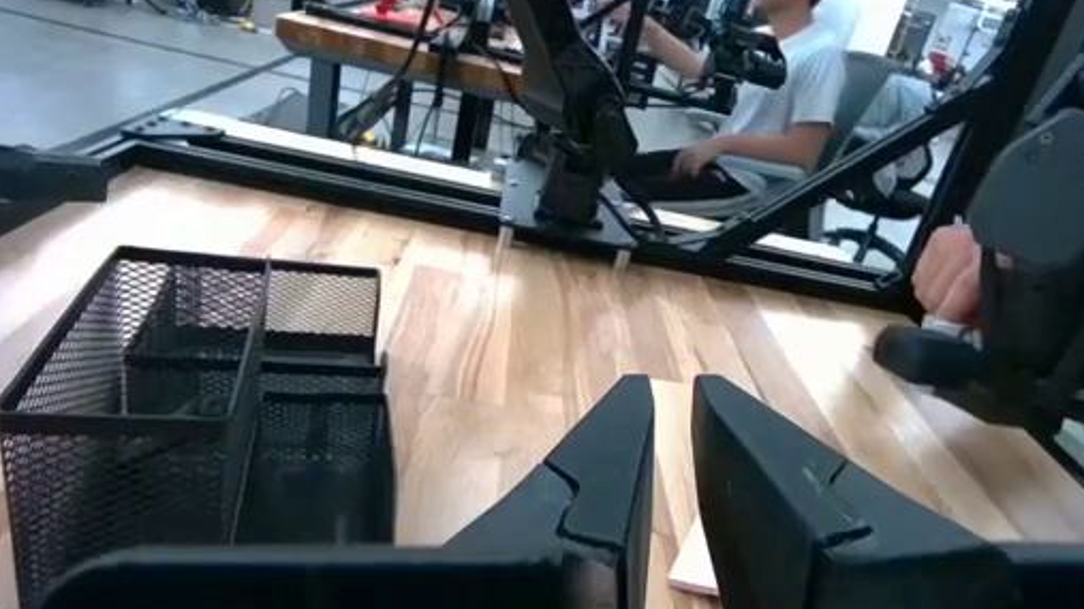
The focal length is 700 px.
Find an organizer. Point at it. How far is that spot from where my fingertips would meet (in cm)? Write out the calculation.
Where the fingertips would meet: at (682, 411), depth ≈ 11.0 cm
Organizer: at (193, 424), depth ≈ 19.8 cm
Forward = object depth - fingertip depth = 19.8 - 11.0 = 8.8 cm
Right of the fingertips ≈ -13.2 cm
Down from the fingertips ≈ 2.0 cm
Straight-line distance = sqrt(forward^2 + right^2 + down^2) = sqrt(8.8^2 + (-13.2)^2 + 2.0^2) = 16.0 cm
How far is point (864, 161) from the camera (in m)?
0.634
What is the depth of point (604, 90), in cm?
59.5
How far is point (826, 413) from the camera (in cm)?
48.3
